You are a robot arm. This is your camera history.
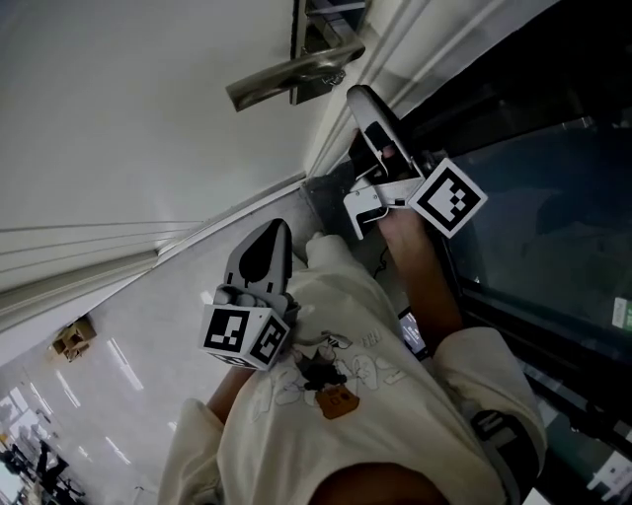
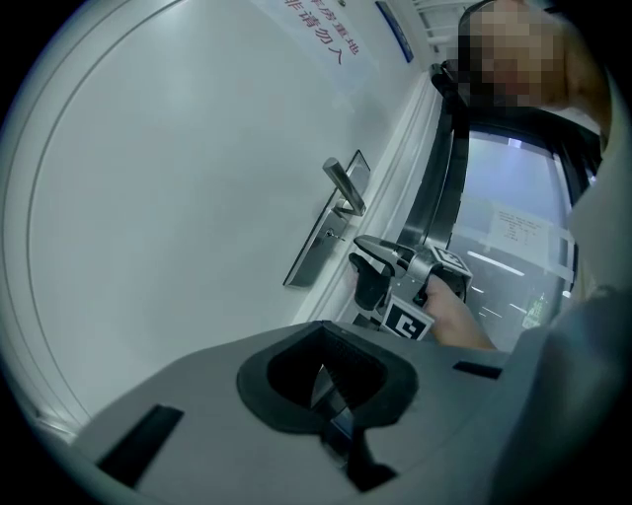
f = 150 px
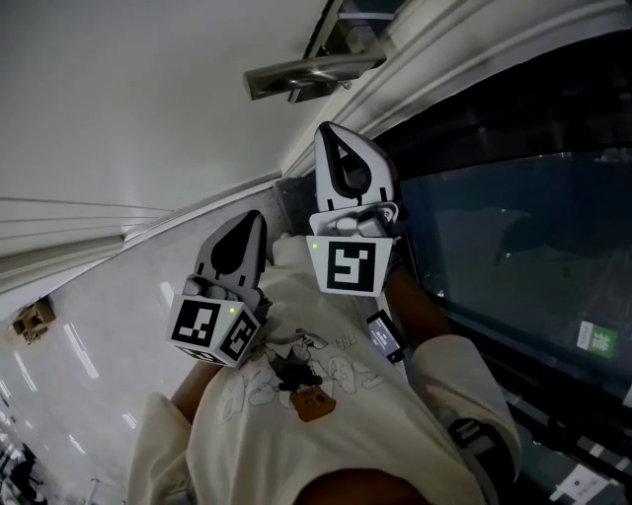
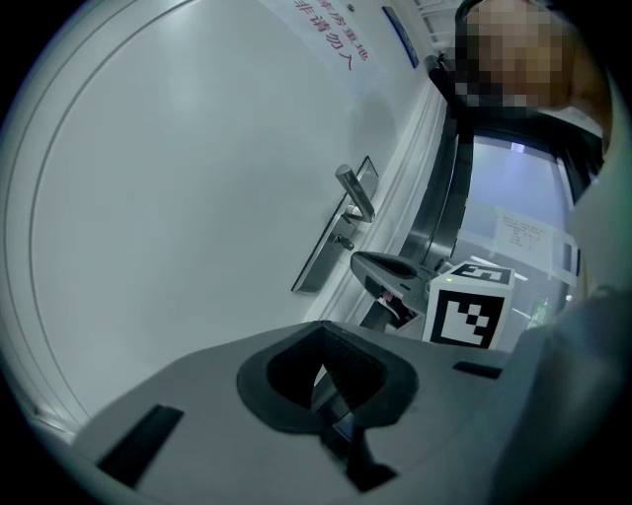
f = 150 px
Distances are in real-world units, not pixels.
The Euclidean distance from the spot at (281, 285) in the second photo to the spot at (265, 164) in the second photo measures 0.220 m.
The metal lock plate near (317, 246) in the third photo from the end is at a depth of 0.305 m.
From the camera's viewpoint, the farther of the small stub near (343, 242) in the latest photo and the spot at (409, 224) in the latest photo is the spot at (409, 224) in the latest photo.
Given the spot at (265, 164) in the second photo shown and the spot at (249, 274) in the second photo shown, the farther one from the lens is the spot at (249, 274) in the second photo shown.
